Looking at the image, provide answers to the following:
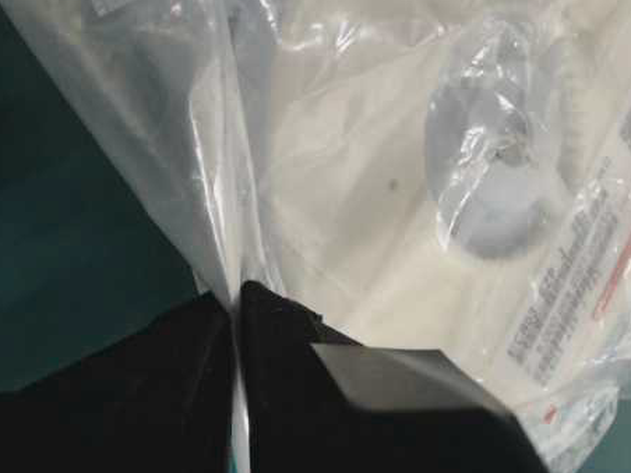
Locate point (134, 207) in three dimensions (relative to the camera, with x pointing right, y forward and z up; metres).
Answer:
(-0.031, 0.150, 0.005)

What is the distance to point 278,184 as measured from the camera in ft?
0.569

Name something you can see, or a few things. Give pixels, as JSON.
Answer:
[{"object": "film", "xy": [158, 143]}]

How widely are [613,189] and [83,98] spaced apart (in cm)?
15.0

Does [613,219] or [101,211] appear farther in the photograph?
[613,219]

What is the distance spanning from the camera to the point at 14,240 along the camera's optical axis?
137 millimetres

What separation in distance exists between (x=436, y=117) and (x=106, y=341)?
8.7 cm

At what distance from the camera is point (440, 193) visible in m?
0.196

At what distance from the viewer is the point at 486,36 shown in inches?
7.87

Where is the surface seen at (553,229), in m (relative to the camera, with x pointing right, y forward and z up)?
(0.058, 0.222, 0.002)

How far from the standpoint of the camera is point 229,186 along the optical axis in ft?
0.531

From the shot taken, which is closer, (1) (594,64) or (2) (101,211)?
(2) (101,211)

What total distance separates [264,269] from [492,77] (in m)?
0.071

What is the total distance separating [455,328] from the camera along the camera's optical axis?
0.201m

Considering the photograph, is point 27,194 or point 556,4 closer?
point 27,194

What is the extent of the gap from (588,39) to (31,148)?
0.150 meters

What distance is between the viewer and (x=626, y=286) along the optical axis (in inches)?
10.00

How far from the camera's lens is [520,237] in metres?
0.212
